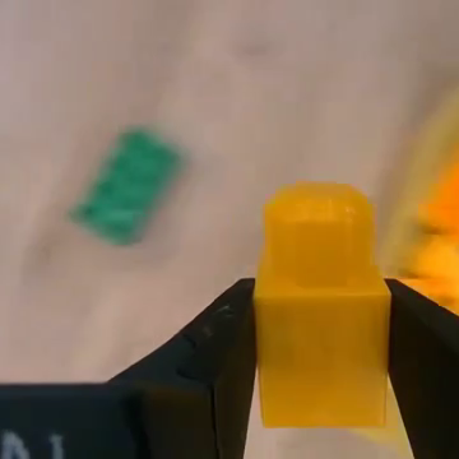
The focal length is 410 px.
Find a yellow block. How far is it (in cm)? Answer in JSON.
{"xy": [321, 298], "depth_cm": 9.1}
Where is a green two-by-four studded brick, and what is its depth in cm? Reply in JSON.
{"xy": [140, 166], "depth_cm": 22.4}
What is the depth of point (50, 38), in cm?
23.9
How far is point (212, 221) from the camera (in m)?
0.246
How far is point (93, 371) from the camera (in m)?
0.244
